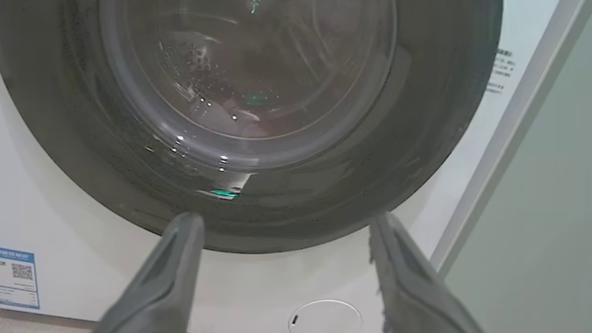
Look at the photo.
Operator: How much farther from the viewer is the washing machine at (90,282) than point (42,162)? A rough figure will do. Write numbers in words.
Robot: Ten centimetres.
Operator: Is point (13,260) nearer to the point the photo was taken from than point (429,44)?
Robot: No.
Operator: what's the real distance the washing machine at (90,282) to point (42,162)
A rough figure will do. Write numbers in words.
Robot: Nineteen centimetres.
Operator: Which object has the greater depth, point (517,274) or point (480,20)?
Robot: Point (517,274).
Operator: How far away from the viewer does point (556,276) sit? A rough figure will do. Write numbers in words.
Robot: Sixty-four centimetres.
Operator: Less than 30 centimetres from the camera: is that where point (541,229) is?
Robot: No.
